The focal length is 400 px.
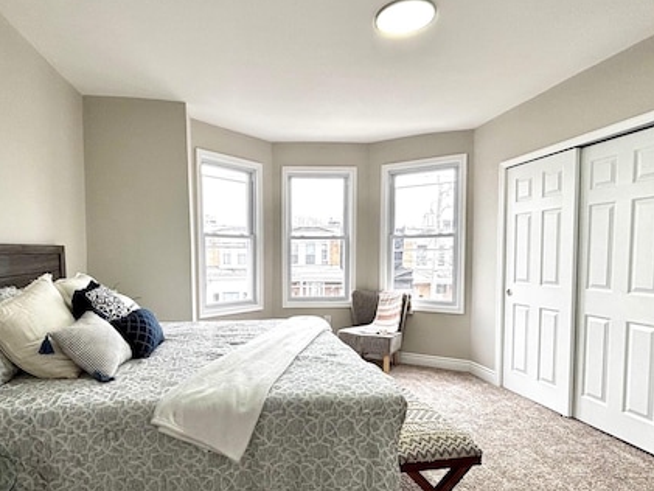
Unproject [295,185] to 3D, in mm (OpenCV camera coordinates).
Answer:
(-403, -674, 4738)

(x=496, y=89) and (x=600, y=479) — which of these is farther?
(x=496, y=89)

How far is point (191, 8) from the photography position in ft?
6.83

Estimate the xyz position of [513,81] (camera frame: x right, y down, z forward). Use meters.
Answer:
(1.32, -1.18, 3.29)

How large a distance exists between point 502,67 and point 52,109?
3050 mm

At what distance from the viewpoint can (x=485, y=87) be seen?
3353 mm

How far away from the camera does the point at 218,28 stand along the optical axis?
7.48 ft

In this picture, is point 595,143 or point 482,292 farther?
point 482,292

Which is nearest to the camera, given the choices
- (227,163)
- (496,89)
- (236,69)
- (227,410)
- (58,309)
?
(227,410)

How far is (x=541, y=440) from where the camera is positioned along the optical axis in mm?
2802

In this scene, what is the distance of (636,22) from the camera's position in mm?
2582

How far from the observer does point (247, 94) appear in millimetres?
3210

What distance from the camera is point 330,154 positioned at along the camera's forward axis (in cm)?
476

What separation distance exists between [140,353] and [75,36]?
1.87 meters

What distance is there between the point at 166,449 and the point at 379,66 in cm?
261

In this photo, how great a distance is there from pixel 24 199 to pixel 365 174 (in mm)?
3503

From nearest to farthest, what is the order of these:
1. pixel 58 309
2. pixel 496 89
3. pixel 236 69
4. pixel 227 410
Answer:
pixel 227 410, pixel 58 309, pixel 236 69, pixel 496 89

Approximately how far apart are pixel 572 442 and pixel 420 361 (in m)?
1.84

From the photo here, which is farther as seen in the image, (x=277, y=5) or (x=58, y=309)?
(x=277, y=5)

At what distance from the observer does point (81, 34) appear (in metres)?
2.24

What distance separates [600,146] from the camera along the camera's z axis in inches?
123

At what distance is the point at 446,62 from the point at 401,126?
4.52 feet

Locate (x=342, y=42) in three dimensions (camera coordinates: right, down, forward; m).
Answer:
(0.06, -1.18, 2.52)
